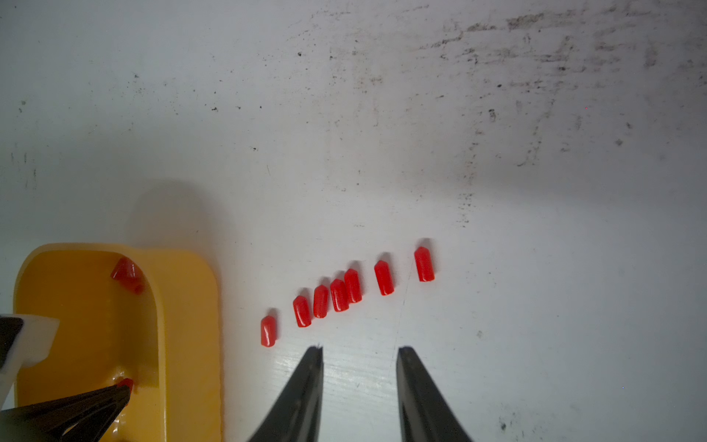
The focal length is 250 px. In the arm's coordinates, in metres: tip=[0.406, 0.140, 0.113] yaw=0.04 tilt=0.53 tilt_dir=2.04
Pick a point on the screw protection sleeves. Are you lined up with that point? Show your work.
Screw protection sleeves: at (383, 278)
Where the gripper would land: (385, 291)
Offset right in the image ≈ -0.002 m
Offset up in the image ≈ 0.009 m
Image right, in the arm's axes = (cos(yaw), sin(yaw)) = (cos(0.04), sin(0.04)) = (0.999, 0.040)
Image up, in the arm's axes = (-sin(yaw), cos(yaw)) = (-0.040, 0.999)
Move = offset right × image right + offset up × image up = -0.002 × (0.999, 0.040) + 0.009 × (-0.040, 0.999) = (-0.002, 0.009) m
Goal = tip + move = (0.406, 0.140) + (-0.002, 0.009) = (0.404, 0.149) m
Length of the move = √((-0.002)² + 0.009²) = 0.009 m
Lined up (within 0.02 m)? 0.009 < 0.02, so yes
